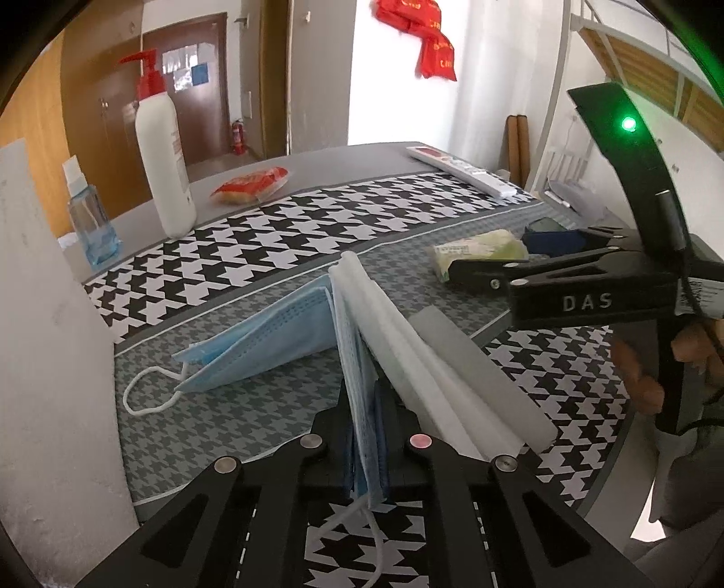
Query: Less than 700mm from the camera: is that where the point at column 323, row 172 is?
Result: Yes.
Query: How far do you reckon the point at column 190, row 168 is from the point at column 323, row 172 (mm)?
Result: 3343mm.
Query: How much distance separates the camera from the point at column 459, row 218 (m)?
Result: 0.266m.
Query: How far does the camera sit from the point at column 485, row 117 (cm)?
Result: 139.7cm.
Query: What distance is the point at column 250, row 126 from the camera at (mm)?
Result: 2352mm.
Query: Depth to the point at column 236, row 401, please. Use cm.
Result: 12.6cm.
